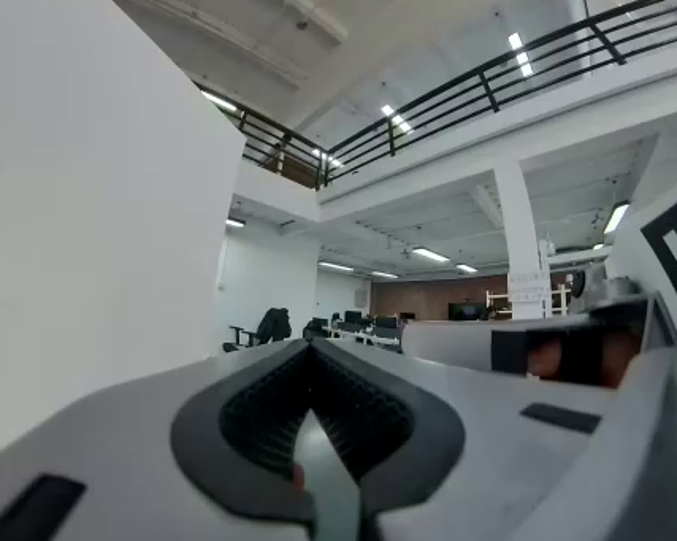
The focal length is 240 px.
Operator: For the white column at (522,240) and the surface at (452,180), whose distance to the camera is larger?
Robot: The surface at (452,180).
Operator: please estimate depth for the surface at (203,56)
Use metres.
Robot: ~3.464 metres.
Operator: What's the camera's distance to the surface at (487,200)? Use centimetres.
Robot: ~265.0 centimetres.
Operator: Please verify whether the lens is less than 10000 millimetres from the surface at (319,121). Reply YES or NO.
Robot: YES.
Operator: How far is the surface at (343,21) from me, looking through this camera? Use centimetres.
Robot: ~318.5 centimetres.
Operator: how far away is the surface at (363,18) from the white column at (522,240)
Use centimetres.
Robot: ~489.8 centimetres.
